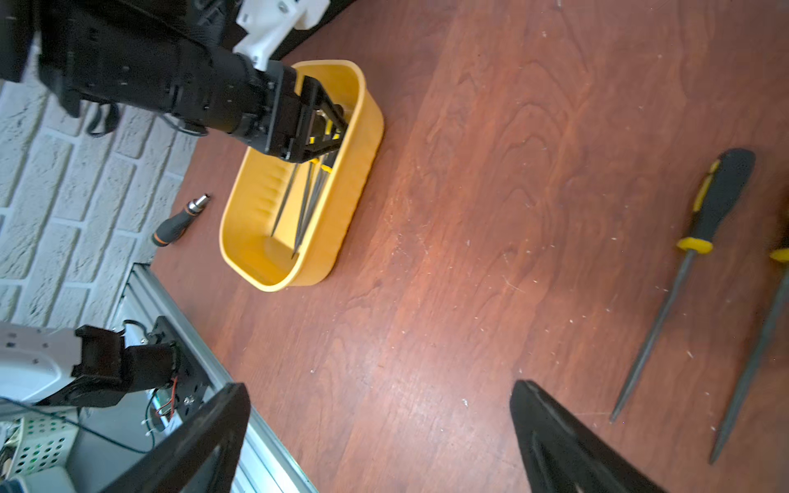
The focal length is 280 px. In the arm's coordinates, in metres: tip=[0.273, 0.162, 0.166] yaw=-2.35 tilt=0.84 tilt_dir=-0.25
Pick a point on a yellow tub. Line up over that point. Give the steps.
Yellow tub: pixel (256, 254)
Spot straight below the gripper: (477, 351)
Gap right in the image ≈ -0.277 m
Gap up in the image ≈ 0.098 m
Image right, in the arm's axes = (cos(yaw), sin(yaw)) = (cos(-2.35), sin(-2.35)) = (-0.703, -0.711)
Image up, in the arm's axes = (-sin(yaw), cos(yaw)) = (0.711, -0.703)
Move = gap right × image right + gap up × image up = -0.277 × (-0.703, -0.711) + 0.098 × (0.711, -0.703) = (0.264, 0.128) m
Goal = tip + move = (0.273, 0.162) + (0.264, 0.128) = (0.537, 0.290) m
Distance to move = √(0.264² + 0.128²) = 0.293 m
Lined up to begin with (within 0.02 m)? 0.293 ≥ 0.02, so no
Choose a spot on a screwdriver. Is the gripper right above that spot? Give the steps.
Screwdriver: pixel (705, 211)
Spot straight below the gripper: (477, 351)
Gap right in the image ≈ 0.142 m
Gap up in the image ≈ 0.084 m
Image right, in the arm's axes = (cos(yaw), sin(yaw)) = (cos(-2.35), sin(-2.35)) = (-0.703, -0.711)
Image up, in the arm's axes = (-sin(yaw), cos(yaw)) = (0.711, -0.703)
Move = gap right × image right + gap up × image up = 0.142 × (-0.703, -0.711) + 0.084 × (0.711, -0.703) = (-0.040, -0.160) m
Goal = tip + move = (0.273, 0.162) + (-0.040, -0.160) = (0.233, 0.002) m
Distance to move = √((-0.040)² + (-0.160)²) = 0.165 m
Lined up (within 0.02 m)? 0.165 ≥ 0.02, so no
